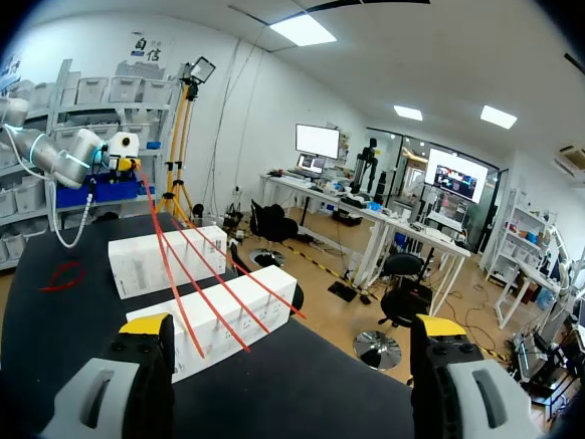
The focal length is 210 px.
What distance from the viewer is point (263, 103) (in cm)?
285.7

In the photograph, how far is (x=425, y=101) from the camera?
107.38 inches

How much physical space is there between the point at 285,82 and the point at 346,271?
300.7 cm

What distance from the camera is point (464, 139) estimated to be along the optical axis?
3.40 m

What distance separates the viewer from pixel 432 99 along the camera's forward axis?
2521 millimetres

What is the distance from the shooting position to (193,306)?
0.807 feet

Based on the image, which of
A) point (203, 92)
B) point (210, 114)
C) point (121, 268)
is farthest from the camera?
point (210, 114)

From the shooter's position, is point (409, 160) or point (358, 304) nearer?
point (358, 304)

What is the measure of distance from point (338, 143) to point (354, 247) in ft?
4.87

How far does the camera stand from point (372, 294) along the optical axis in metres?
1.84

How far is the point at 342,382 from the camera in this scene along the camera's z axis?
0.27m

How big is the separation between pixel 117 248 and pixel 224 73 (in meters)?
2.79

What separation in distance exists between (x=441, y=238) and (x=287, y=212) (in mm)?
2723

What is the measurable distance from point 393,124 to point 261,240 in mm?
4685

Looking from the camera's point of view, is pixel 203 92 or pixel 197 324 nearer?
pixel 197 324

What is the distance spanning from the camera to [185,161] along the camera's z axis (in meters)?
2.29

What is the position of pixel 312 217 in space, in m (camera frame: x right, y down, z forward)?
(0.359, -0.038, 3.883)

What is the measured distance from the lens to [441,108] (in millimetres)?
2661

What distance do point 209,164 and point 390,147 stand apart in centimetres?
454.1

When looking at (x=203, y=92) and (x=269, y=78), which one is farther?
(x=269, y=78)

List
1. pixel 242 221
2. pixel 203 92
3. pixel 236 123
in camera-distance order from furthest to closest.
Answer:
pixel 242 221 → pixel 236 123 → pixel 203 92

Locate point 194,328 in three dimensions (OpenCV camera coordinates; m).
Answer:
(-0.121, 0.133, 0.215)

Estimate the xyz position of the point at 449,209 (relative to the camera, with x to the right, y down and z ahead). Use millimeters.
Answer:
(1503, -111, 1621)
